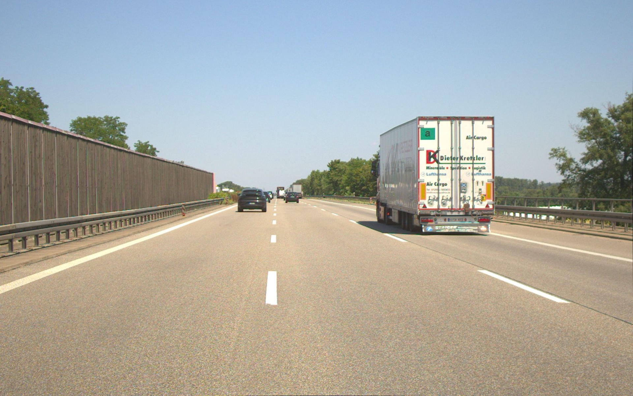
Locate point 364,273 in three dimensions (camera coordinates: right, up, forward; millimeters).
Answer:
(883, -1396, 19961)

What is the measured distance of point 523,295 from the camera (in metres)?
15.9

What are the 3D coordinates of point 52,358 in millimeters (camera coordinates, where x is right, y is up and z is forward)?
(-2354, -1467, 10168)

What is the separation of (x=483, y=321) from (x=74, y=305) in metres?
5.31

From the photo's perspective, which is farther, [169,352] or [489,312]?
[489,312]

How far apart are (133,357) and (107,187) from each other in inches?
1353

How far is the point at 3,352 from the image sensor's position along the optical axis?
10254 millimetres

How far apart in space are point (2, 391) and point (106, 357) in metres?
1.74

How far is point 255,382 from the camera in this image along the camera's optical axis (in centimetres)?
874

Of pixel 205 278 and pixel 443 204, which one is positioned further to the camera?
pixel 443 204

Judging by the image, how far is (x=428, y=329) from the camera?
39.6 ft

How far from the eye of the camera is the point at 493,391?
332 inches

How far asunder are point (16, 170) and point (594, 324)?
64.7ft

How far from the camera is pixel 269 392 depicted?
8362 mm

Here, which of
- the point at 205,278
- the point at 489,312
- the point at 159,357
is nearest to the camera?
the point at 159,357

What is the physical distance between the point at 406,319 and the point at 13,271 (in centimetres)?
950

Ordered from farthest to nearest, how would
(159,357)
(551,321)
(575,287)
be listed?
(575,287)
(551,321)
(159,357)

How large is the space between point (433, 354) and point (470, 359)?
0.40 metres

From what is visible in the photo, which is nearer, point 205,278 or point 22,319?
point 22,319

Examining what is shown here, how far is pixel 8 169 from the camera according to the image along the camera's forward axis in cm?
2809

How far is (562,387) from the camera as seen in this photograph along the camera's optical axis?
28.1 feet

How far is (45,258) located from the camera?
22.5m

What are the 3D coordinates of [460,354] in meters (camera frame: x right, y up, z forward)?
(1.33, -1.45, 10.26)
